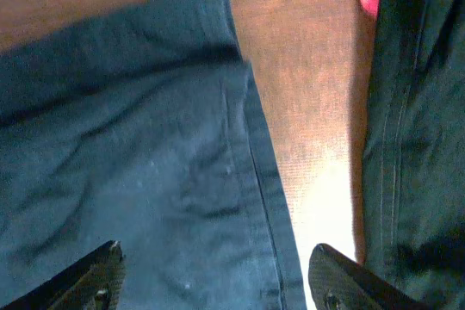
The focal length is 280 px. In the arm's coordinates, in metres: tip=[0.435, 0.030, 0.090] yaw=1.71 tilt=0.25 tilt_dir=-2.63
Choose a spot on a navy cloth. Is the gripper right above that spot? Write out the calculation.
Navy cloth: at (108, 146)
Spot straight below the gripper: (229, 180)
Error right in the image: about -0.079 m
Error up in the image: about 0.021 m
Image right, in the arm's axes = (cos(yaw), sin(yaw)) = (cos(1.71), sin(1.71)) = (-0.139, 0.990)
Image up, in the arm's axes = (-sin(yaw), cos(yaw)) = (-0.990, -0.139)
Move = error right * image right + error up * image up = -0.079 * (-0.139, 0.990) + 0.021 * (-0.990, -0.139) = (-0.010, -0.081) m
Goal = tip + move = (0.435, 0.030) + (-0.010, -0.081) = (0.425, -0.051) m
Distance to move = sqrt((-0.010)^2 + (-0.081)^2) = 0.082 m
Lined up (within 0.02 m)? 0.082 >= 0.02, so no
